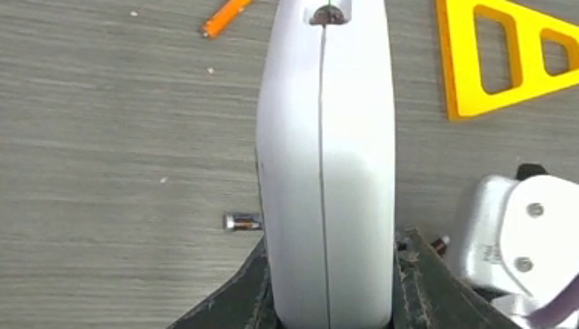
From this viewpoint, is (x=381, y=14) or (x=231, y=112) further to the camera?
(x=231, y=112)

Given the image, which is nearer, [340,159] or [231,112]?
[340,159]

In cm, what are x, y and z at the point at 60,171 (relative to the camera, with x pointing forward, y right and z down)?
(38.3, -12.5, 0.4)

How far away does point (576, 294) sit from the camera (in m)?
0.20

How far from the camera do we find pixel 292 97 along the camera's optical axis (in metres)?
0.08

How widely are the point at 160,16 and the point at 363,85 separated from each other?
1.162 ft

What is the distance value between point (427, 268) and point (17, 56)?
336 mm

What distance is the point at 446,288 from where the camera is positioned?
0.10 meters

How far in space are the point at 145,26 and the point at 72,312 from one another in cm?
16.9

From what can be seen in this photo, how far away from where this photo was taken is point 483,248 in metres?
0.23

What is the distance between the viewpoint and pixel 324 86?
0.08 meters

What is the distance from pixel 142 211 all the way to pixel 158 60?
9.1 cm

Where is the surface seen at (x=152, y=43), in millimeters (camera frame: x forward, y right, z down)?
(408, -80, -73)

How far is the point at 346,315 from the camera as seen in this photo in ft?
0.29

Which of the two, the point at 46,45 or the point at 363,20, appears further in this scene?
the point at 46,45

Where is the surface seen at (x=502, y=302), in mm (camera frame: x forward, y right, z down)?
(220, 73, 47)

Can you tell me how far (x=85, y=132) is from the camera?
390 millimetres

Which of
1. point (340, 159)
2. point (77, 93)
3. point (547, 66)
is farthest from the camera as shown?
point (547, 66)

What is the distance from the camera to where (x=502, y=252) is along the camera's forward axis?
0.22 meters

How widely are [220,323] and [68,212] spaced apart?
31.0 centimetres

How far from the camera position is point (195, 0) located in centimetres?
41.8

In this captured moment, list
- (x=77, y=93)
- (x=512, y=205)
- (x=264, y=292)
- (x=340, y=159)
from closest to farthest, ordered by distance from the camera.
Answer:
(x=340, y=159) → (x=264, y=292) → (x=512, y=205) → (x=77, y=93)
